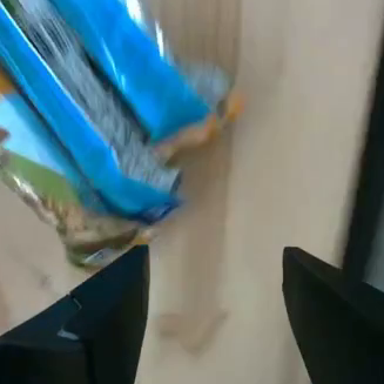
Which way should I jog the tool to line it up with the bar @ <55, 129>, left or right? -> left
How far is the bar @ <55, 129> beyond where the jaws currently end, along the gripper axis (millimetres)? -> 45
